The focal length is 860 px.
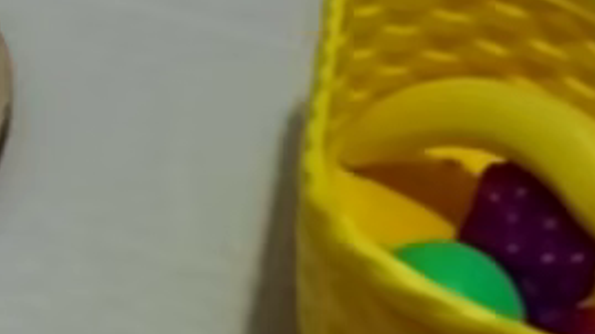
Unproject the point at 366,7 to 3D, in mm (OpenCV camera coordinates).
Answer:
(30, -70, 373)

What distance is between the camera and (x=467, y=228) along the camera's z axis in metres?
0.348

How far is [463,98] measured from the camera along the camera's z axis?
0.362m

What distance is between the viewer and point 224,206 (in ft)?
1.213

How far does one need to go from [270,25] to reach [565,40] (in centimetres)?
16.4

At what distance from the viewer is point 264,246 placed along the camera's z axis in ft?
1.173

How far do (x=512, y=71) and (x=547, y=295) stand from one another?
0.428 feet

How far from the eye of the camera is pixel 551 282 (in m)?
0.323

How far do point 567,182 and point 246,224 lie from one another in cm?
13.5

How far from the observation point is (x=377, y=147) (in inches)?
15.37

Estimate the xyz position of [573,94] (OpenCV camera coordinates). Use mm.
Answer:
(135, -37, 406)

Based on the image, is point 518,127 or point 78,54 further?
point 78,54

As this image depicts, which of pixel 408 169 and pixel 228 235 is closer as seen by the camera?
pixel 228 235

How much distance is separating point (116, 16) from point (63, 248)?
0.544ft

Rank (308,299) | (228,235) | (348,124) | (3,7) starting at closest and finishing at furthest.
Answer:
1. (308,299)
2. (228,235)
3. (348,124)
4. (3,7)

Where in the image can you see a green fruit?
(461, 277)

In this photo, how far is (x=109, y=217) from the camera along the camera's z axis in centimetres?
35.1

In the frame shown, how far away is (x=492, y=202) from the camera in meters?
0.346
